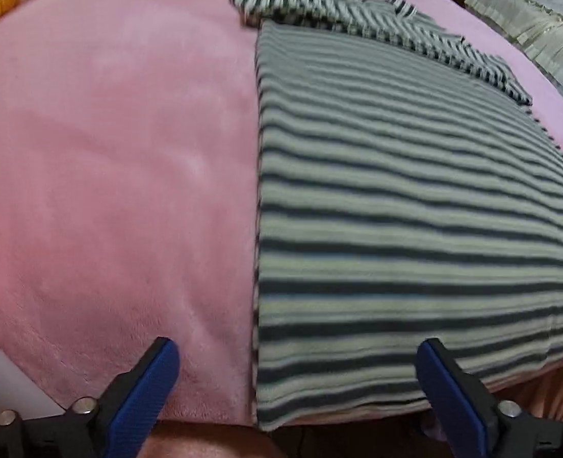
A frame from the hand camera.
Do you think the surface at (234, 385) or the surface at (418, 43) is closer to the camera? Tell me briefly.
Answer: The surface at (234, 385), it seems.
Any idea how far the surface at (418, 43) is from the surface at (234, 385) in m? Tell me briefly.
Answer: Somewhere around 0.445 meters.
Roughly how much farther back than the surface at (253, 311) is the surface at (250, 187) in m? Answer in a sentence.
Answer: I'd say 0.024 meters.
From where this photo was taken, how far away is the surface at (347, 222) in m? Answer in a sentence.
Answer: I'd say 0.149 meters.
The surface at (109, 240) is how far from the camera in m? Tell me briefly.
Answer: Somewhere near 0.130 meters.
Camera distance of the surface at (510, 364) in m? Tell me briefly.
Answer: About 0.139 meters from the camera.
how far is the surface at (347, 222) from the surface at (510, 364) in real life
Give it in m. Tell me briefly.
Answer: 0.135 meters
